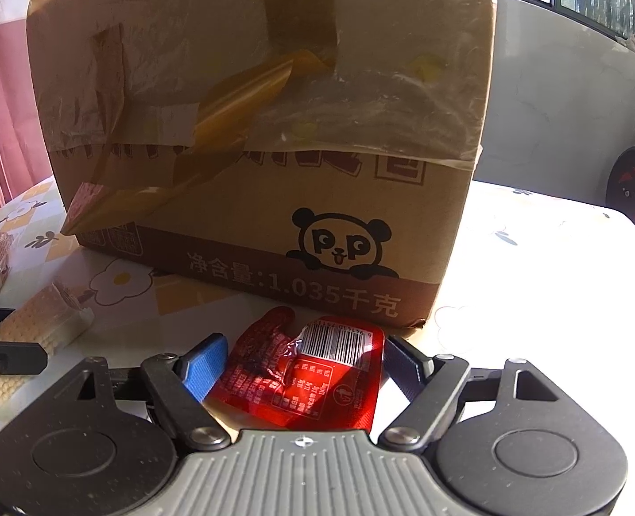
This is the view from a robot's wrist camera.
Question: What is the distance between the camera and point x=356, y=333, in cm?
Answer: about 14.1 centimetres

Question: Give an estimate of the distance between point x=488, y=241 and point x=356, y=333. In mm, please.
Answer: about 174 millimetres

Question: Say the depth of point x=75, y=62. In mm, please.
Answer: about 132 millimetres

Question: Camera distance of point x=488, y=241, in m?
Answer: about 0.251 metres

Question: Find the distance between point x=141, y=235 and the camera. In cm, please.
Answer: about 19.9 centimetres

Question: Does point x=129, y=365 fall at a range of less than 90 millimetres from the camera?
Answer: no

